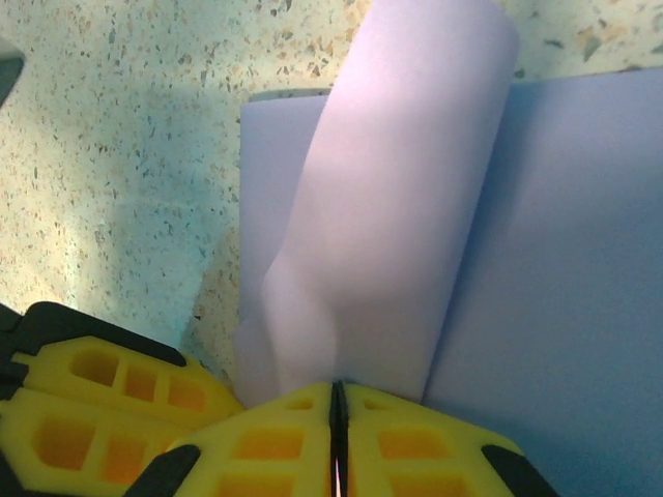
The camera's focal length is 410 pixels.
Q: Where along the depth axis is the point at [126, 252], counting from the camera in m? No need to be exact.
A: I'd say 0.15 m.
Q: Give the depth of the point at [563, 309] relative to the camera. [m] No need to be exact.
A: Approximately 0.07 m.
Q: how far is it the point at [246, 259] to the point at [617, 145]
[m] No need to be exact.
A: Close to 0.09 m.
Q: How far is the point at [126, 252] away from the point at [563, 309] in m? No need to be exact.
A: I'd say 0.14 m.
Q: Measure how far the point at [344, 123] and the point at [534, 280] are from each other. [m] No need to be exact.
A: The distance is about 0.05 m.
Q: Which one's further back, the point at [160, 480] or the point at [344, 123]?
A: The point at [344, 123] lies farther out.
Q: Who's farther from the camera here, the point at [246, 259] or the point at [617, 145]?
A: It would be the point at [246, 259].
